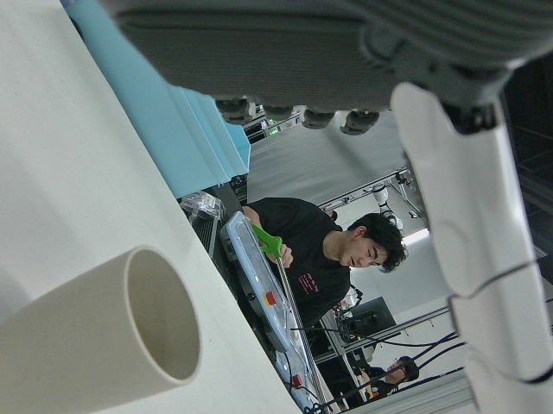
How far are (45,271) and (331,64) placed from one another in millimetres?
289

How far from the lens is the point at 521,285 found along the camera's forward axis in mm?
86

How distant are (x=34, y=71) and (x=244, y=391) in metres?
0.467

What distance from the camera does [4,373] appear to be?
189 millimetres

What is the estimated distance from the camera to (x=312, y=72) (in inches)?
3.39

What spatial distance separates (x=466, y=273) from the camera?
8.9cm

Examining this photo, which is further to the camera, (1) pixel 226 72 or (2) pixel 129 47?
(2) pixel 129 47

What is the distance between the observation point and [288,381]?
0.801 m

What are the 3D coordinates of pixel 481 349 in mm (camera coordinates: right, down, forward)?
(51, 36, 100)

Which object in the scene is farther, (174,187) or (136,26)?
(174,187)

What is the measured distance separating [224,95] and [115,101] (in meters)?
0.510

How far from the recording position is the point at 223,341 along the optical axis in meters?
0.563

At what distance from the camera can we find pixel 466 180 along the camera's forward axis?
0.075m

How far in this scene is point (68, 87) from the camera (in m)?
0.439

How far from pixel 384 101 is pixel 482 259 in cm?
4.2

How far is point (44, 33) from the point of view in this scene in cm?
43.8

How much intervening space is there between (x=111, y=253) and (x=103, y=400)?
0.211 metres

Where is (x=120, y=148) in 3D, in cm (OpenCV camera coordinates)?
(-19.8, -7.1, 50.2)

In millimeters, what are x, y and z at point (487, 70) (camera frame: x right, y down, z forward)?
(34, -22, 65)

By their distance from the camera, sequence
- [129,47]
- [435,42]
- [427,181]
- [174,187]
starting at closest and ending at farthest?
[435,42], [427,181], [129,47], [174,187]

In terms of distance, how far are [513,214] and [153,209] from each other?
490mm

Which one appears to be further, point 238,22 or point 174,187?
point 174,187

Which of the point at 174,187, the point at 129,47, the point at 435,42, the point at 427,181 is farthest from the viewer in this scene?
the point at 174,187
